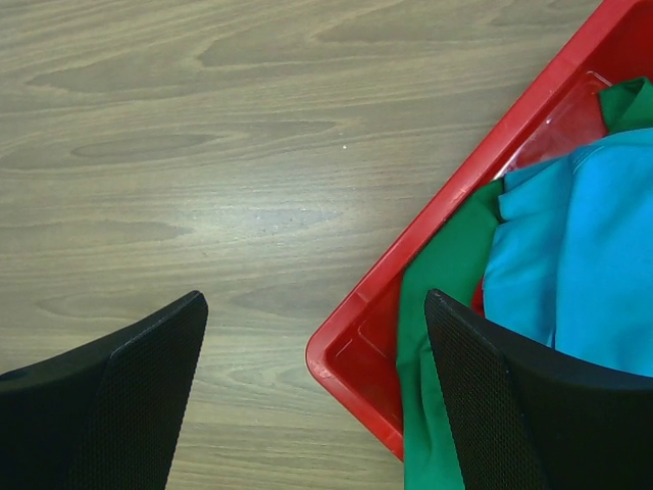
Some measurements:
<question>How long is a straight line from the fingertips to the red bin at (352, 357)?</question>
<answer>14.8 centimeters</answer>
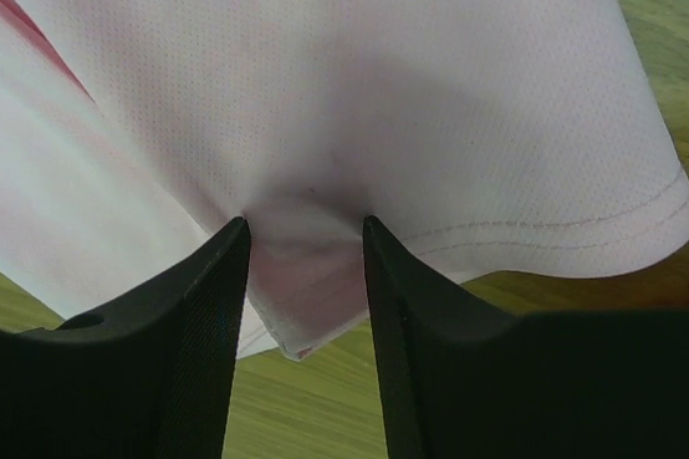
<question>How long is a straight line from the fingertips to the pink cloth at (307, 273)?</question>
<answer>2.6 centimeters</answer>
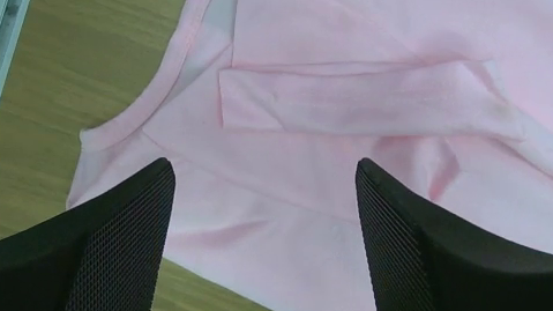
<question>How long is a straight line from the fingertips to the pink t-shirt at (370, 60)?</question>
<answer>14.3 centimeters</answer>
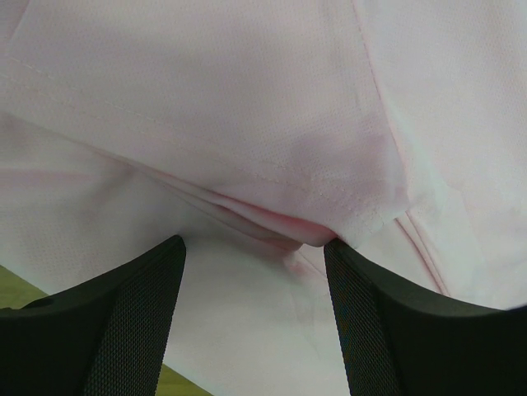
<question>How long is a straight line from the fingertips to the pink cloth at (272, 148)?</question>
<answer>4.4 centimeters</answer>
